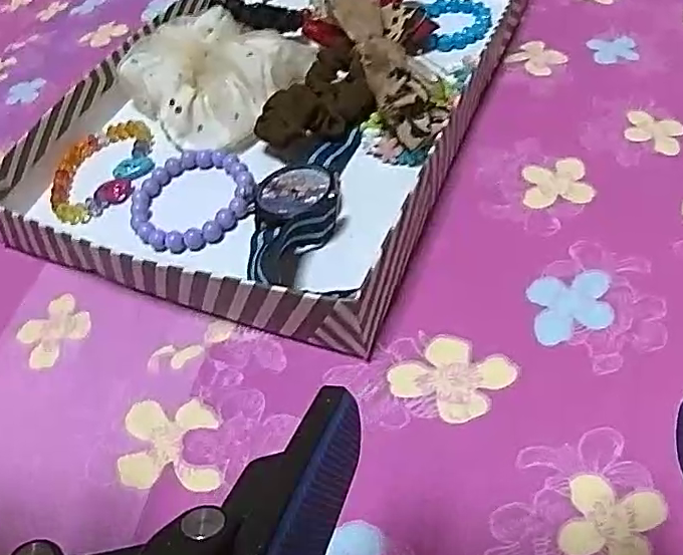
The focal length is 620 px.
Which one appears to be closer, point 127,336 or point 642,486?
point 642,486

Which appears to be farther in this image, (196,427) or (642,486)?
(196,427)

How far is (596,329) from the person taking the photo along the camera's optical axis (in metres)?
0.230

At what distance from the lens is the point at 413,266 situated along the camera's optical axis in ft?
0.870

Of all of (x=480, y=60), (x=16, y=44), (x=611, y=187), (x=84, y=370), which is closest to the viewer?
(x=84, y=370)

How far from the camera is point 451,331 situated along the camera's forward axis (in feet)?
0.790

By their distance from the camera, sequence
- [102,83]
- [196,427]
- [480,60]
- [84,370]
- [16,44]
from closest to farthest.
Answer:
[196,427] < [84,370] < [480,60] < [102,83] < [16,44]

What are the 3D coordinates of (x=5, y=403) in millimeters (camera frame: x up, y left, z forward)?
(-57, 157, 249)

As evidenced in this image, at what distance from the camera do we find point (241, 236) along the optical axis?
29.0 centimetres

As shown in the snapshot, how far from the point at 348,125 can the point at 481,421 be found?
17.7 centimetres

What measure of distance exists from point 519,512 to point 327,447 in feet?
0.392

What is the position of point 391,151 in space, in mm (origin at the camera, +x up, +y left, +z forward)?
(63, -24, 306)

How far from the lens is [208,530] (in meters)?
0.079

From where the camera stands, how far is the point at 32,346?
267 millimetres

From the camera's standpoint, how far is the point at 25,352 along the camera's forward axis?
266 millimetres

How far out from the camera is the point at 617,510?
182 millimetres

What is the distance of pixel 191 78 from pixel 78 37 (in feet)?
0.726

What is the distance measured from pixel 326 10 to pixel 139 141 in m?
0.136

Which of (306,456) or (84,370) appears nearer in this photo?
(306,456)

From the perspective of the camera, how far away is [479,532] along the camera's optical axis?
0.188 metres

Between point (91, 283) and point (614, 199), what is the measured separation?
0.257 m

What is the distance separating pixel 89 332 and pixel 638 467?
234mm

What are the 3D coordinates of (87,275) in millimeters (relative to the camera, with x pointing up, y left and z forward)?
(0, 128, 291)
